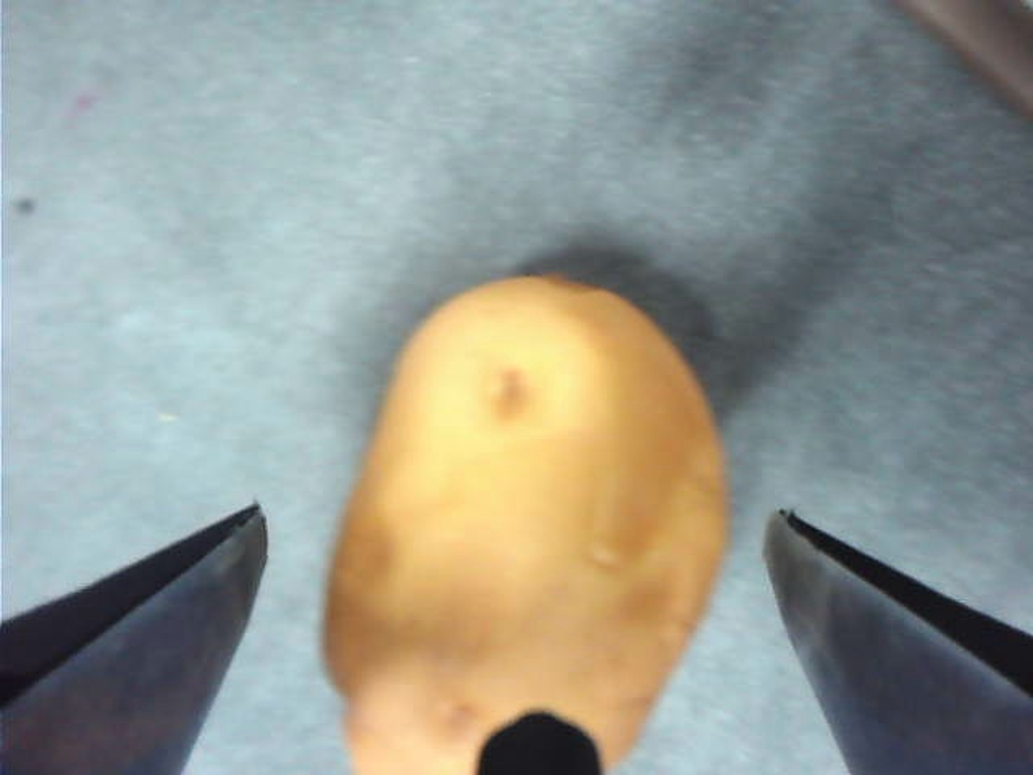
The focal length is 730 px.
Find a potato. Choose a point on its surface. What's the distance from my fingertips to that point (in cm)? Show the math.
Where the fingertips would meet: at (528, 525), depth ≈ 13.4 cm
Potato: at (525, 517), depth ≈ 9.9 cm
Ahead = object depth - fingertip depth = 9.9 - 13.4 = -3.5 cm
Right of the fingertips ≈ 0.0 cm
Down from the fingertips ≈ -0.8 cm
Distance = √(ahead² + right² + down²) = √((-3.5)² + 0.0² + (-0.8)²) = 3.6 cm
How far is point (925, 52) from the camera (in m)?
0.14
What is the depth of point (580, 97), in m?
0.14
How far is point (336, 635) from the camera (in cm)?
11.2
